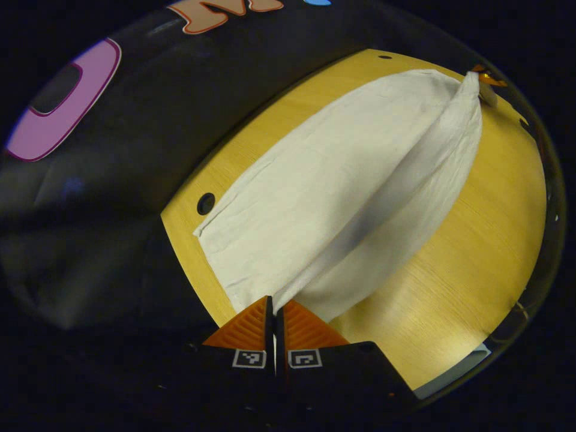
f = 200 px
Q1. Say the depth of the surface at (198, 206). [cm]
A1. Depth: 37.3 centimeters.

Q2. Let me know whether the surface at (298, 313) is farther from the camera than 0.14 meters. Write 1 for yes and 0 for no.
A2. 0

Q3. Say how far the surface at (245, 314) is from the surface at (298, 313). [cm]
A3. Roughly 3.5 centimeters.

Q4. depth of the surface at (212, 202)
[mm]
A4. Estimated at 358 millimeters.

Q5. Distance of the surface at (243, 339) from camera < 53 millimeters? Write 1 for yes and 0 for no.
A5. 0

